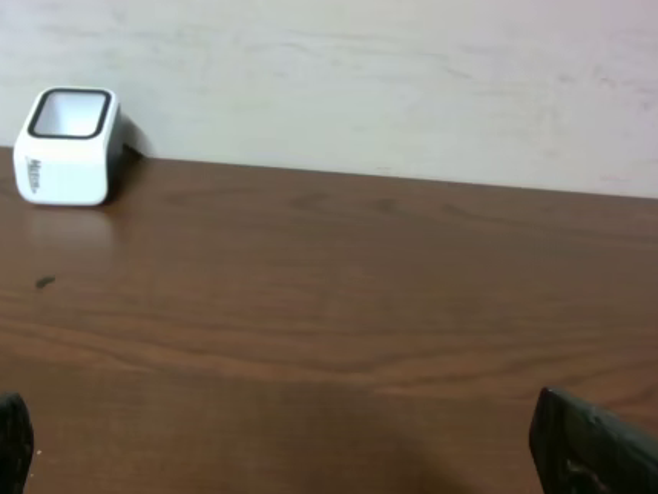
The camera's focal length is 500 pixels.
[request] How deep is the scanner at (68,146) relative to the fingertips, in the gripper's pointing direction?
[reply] 394 mm
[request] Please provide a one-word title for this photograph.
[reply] Tabletop
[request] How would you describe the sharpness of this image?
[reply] The image is somewhat soft and blurry, with little fine detail.
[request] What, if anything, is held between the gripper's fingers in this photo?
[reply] The gripper is not holding anything.
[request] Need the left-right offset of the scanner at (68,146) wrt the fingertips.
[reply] Left by 194 mm
